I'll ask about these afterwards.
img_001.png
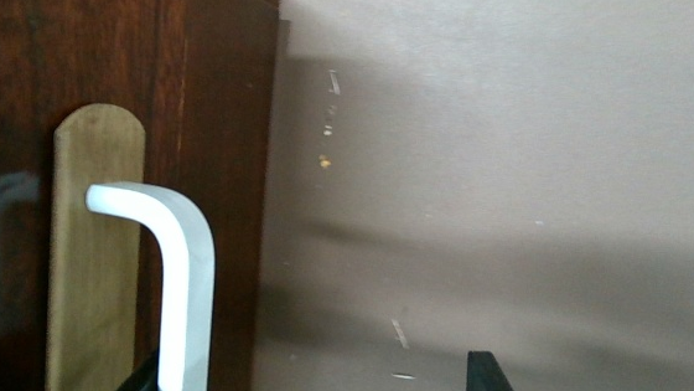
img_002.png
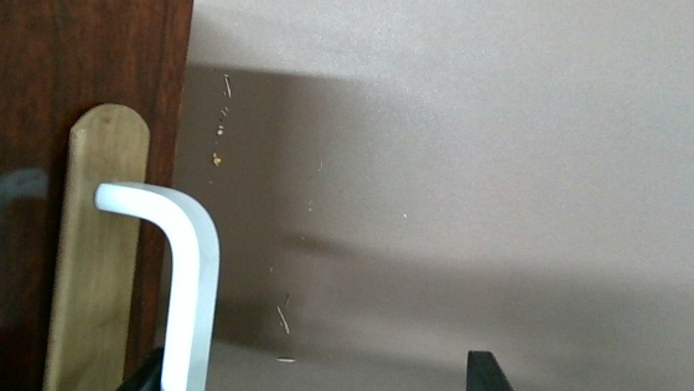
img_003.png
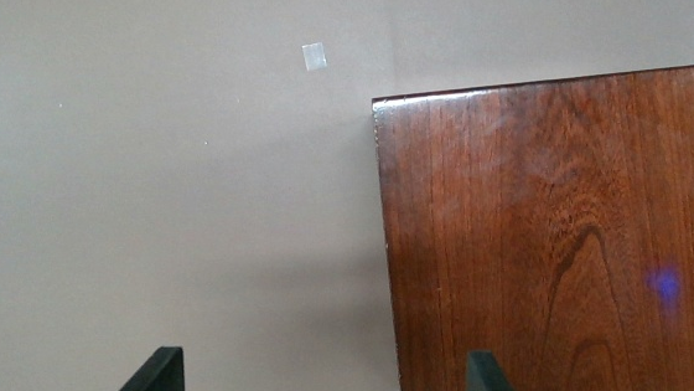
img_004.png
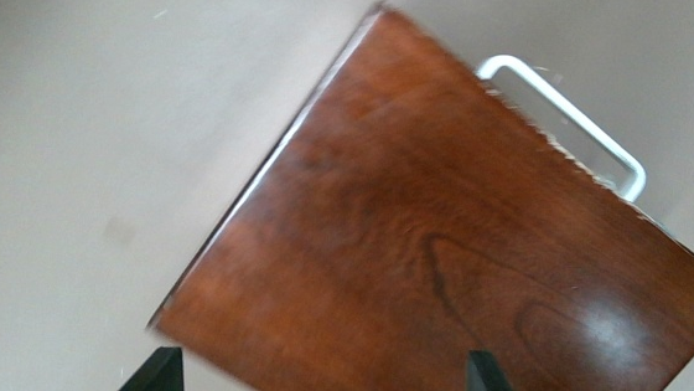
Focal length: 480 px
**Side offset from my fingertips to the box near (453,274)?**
About 7 cm to the right, I think.

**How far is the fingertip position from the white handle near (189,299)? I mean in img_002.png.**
Estimated at 6 cm.

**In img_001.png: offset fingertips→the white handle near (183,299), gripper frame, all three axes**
Travel 3 cm to the left, 3 cm up and 4 cm back.

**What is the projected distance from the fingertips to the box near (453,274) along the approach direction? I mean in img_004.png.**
16 cm more.

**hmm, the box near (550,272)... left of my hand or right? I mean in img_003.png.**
Right for the box near (550,272).

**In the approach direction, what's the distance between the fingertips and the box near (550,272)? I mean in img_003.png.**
20 cm or so.

